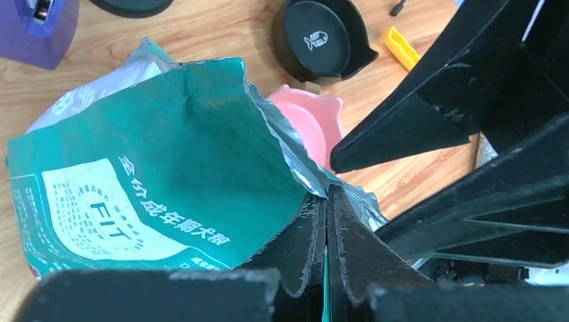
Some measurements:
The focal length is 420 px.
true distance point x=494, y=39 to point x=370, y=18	51 centimeters
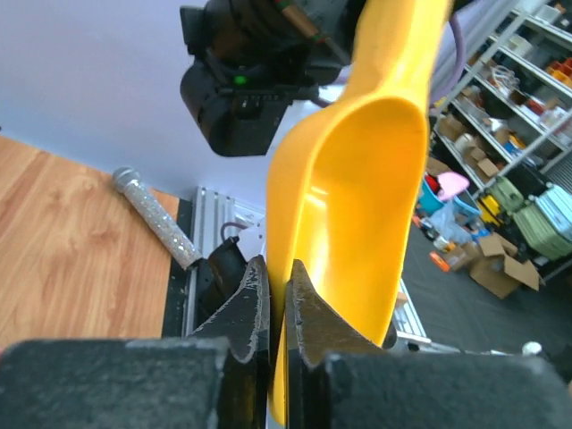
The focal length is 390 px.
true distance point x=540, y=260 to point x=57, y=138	417 centimeters
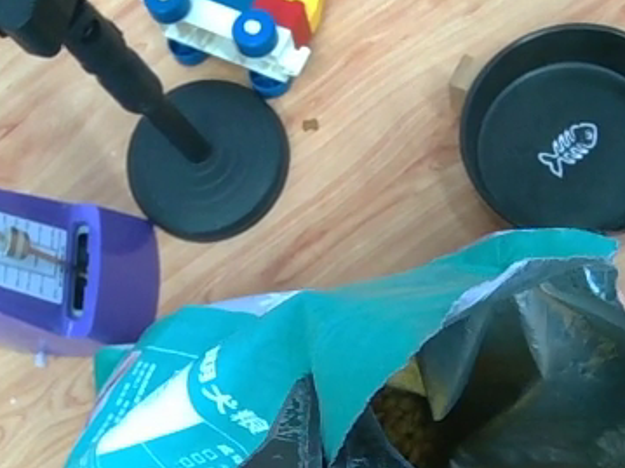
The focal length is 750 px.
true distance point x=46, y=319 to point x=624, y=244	34 centimeters
